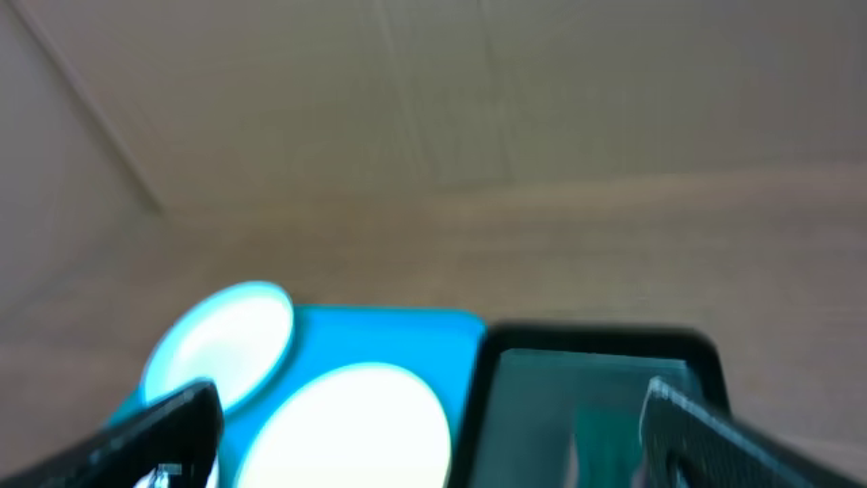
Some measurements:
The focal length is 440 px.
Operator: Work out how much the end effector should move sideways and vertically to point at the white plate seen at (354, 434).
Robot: Left 7.0 cm, down 25.3 cm.
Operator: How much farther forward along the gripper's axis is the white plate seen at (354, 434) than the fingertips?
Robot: 21.8 cm.
